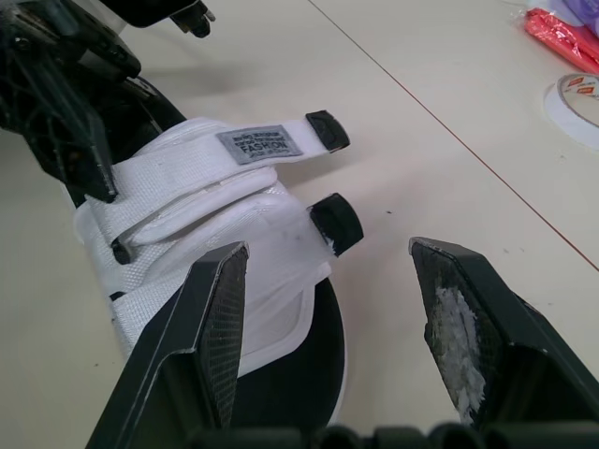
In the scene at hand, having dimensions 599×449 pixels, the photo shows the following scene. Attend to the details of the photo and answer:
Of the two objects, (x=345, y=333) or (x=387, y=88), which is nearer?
(x=345, y=333)

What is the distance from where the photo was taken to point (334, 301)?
0.19m

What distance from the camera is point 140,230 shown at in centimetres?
14.1

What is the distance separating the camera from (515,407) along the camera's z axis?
0.06 m

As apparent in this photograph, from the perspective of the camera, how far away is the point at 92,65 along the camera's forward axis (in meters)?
0.16

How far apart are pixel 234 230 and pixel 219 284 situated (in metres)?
0.07

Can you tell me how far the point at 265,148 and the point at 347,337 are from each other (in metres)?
0.10

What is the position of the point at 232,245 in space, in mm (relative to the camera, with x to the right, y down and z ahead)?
(-18, 6, 99)

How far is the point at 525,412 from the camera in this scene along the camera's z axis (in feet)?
0.21

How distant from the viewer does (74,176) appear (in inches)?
5.10

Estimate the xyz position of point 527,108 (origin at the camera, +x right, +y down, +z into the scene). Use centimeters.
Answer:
(21.1, -10.9, 33.7)

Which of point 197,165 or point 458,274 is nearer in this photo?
point 458,274

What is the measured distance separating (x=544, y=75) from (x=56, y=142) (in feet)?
1.42

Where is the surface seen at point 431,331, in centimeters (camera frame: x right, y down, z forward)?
(3.2, 2.6, 9.0)

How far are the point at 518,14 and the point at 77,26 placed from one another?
0.48 metres

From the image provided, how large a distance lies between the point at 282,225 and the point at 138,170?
0.06 m

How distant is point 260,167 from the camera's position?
0.16 metres

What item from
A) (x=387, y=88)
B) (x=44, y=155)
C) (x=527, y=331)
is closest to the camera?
(x=527, y=331)

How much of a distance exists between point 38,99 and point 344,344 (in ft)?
0.53

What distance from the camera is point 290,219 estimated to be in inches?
6.09

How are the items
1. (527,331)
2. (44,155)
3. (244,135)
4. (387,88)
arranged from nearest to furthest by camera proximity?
(527,331), (44,155), (244,135), (387,88)

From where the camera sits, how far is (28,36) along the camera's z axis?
0.12 m

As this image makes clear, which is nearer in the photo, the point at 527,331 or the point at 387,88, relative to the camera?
the point at 527,331
